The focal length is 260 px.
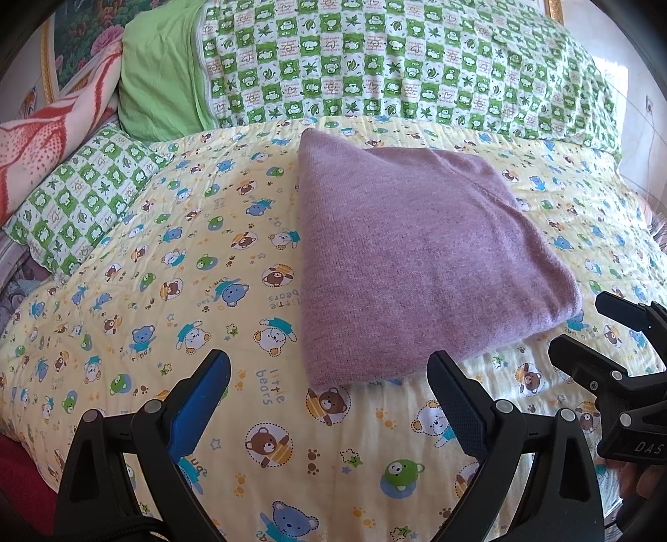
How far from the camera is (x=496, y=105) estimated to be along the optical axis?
1.345 ft

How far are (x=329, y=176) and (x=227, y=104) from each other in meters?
0.425

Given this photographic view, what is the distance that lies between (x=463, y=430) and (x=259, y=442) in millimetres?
142

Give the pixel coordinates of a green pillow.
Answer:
[159, 84]

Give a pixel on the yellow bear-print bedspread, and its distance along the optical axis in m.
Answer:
[167, 259], 0.297 m

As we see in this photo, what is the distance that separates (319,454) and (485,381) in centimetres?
14.3

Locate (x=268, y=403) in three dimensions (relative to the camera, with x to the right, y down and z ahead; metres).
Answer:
(-0.046, 0.094, 0.175)

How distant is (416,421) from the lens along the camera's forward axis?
15.7 cm

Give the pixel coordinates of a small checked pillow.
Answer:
[84,196]

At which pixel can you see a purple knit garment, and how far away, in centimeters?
(417, 259), 18.9 centimeters

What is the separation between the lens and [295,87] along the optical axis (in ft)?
1.444

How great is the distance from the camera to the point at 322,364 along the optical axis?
160 millimetres

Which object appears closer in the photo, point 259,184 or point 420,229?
point 420,229

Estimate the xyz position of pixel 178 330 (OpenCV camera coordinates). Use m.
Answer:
(-0.152, 0.051, 0.224)

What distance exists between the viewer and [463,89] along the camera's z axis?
40.1 cm

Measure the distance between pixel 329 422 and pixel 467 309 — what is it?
12.9 cm

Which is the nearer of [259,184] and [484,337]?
[484,337]

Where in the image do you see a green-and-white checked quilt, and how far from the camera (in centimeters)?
[396,71], 39.4 centimeters

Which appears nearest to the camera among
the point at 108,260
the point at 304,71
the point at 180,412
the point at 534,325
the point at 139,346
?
the point at 180,412

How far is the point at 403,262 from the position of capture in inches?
7.42

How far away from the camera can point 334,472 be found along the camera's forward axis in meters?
0.137

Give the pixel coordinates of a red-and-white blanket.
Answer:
(38, 138)

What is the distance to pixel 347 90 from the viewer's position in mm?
441
